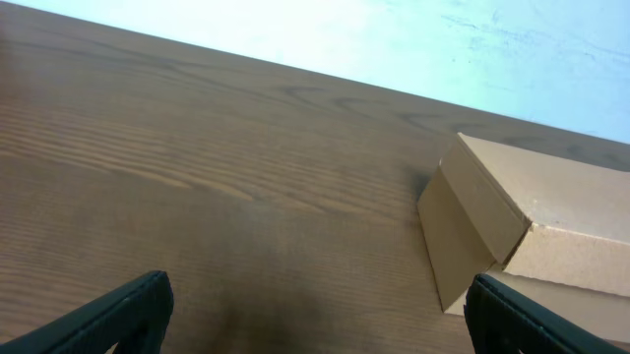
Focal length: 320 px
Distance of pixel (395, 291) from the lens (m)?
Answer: 0.277 metres
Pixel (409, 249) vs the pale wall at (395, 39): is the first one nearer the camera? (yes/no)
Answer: yes
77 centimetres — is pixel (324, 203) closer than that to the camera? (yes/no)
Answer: yes
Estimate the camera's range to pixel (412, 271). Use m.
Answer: 0.297 metres
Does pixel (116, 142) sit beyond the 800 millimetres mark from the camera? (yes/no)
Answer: no
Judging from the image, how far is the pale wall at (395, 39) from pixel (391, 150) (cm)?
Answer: 23.2 centimetres
